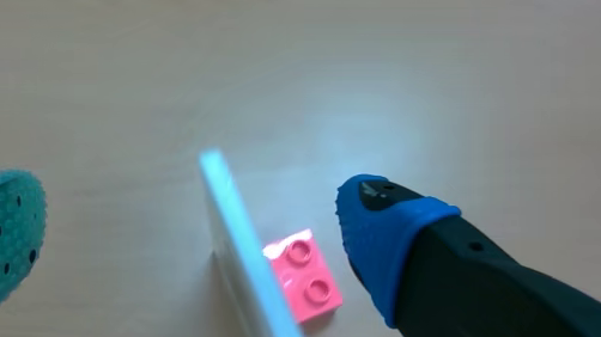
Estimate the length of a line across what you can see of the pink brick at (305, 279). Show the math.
True size ≈ 3.5 cm
Opposite edges: (286, 238), (321, 314)
Apparent size = √((321 − 286)² + (314 − 238)²) = 84 px
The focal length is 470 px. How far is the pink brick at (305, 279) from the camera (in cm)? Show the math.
Depth = focal length × true size / apparent size = 470 × 3.5 / 84 = 19.6 cm
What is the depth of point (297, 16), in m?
0.273
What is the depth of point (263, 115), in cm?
24.6
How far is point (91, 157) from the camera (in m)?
0.234
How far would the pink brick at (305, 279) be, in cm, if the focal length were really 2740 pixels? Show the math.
Depth = focal length × true size / apparent size = 2740 × 3.5 / 84 = 114.2 cm
